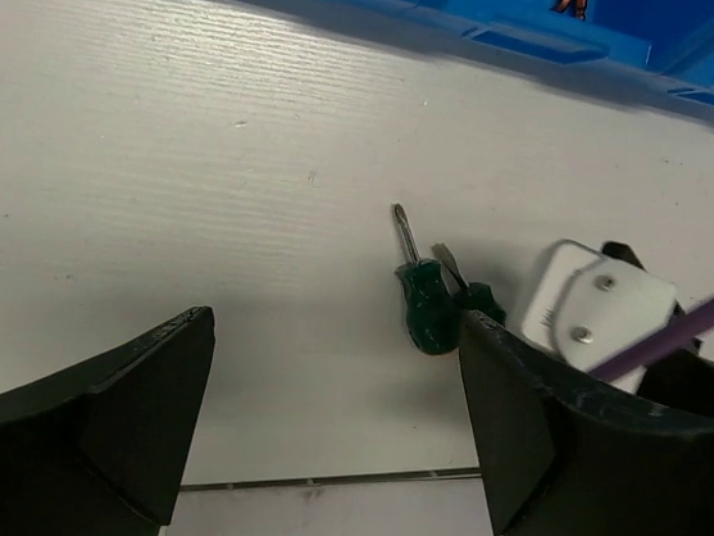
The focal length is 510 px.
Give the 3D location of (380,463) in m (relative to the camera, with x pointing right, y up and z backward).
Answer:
(0.016, -0.140, -0.360)

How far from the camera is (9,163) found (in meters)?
0.247

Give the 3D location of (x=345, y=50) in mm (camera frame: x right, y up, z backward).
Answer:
(-7, 122, -282)

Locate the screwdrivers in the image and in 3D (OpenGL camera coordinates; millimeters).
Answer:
(424, 304), at (41, -22, -309)

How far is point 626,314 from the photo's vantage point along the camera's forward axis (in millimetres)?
168

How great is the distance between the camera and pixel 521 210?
34.2cm

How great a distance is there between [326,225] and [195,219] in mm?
76

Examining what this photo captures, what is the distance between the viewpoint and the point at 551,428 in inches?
3.11

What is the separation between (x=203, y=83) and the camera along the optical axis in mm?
264

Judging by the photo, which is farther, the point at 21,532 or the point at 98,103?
the point at 98,103

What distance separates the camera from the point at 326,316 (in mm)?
319

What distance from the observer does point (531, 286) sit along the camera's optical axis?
0.182m

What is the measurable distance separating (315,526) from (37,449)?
327 millimetres

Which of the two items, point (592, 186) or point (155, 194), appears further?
point (592, 186)

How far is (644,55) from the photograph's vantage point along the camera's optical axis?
10.81 inches

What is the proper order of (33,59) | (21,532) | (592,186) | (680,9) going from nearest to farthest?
(21,532), (33,59), (680,9), (592,186)

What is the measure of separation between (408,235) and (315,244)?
2.35 inches

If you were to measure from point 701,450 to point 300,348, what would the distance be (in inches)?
11.19
